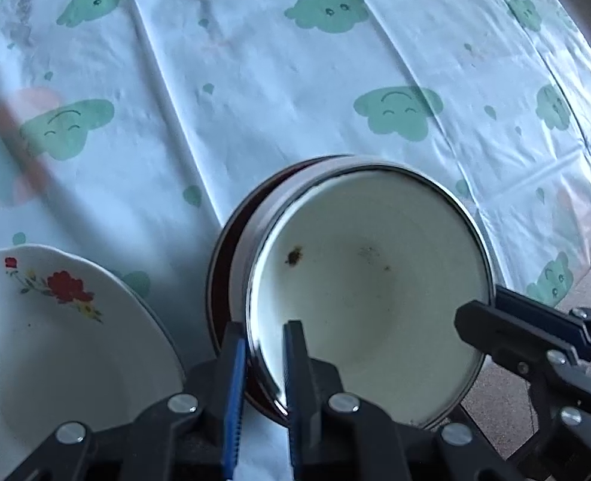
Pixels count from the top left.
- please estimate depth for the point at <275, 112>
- 224 millimetres
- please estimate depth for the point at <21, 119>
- 195 millimetres
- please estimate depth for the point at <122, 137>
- 207 millimetres
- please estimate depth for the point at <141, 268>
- 199 millimetres
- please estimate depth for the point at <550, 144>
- 260 millimetres
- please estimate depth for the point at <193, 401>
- 79 millimetres
